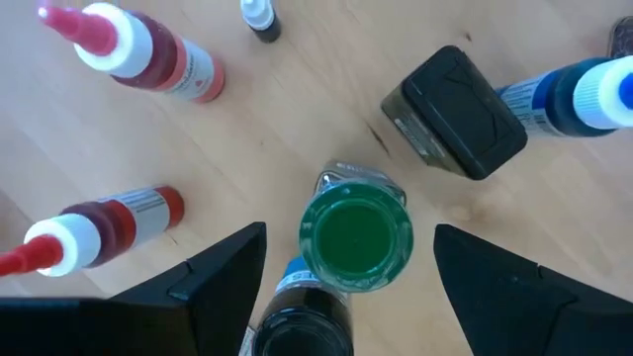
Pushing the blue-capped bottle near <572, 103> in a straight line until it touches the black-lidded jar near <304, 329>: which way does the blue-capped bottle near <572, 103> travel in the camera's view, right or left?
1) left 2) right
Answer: 1
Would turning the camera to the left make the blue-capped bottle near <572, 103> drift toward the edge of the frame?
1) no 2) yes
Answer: 2
